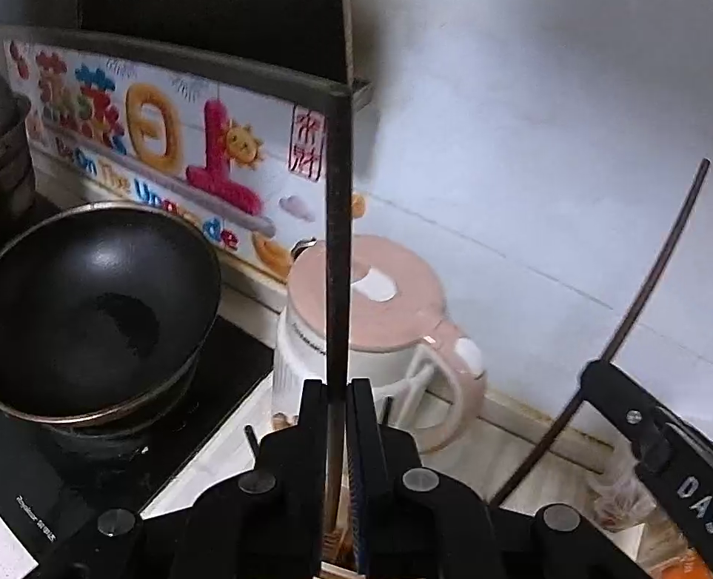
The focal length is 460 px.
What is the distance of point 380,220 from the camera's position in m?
0.467

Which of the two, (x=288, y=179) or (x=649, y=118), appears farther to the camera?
(x=288, y=179)

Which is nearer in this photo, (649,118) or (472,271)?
(649,118)

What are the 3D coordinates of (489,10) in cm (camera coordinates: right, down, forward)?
(10.5, -21.1, 28.8)

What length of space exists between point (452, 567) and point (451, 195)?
0.382 meters

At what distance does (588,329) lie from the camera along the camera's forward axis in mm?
416

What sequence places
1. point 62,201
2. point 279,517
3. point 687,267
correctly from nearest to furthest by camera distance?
point 279,517 < point 687,267 < point 62,201

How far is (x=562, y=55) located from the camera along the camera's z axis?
11.12 inches

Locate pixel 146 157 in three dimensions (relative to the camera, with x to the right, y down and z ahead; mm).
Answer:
(-310, -195, 597)

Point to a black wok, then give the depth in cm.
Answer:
(92, 318), 49.3 cm

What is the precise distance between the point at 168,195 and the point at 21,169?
0.245m

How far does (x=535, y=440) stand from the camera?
530mm

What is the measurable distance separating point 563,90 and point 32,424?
2.131 feet

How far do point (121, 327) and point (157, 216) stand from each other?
14.4cm

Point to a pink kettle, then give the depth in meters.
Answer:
(374, 318), 0.341 meters

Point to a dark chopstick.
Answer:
(338, 244)

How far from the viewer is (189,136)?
0.527 meters

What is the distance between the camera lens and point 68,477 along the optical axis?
0.401m

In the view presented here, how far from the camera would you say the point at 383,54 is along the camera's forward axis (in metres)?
0.353

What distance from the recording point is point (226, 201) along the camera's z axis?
1.860 feet
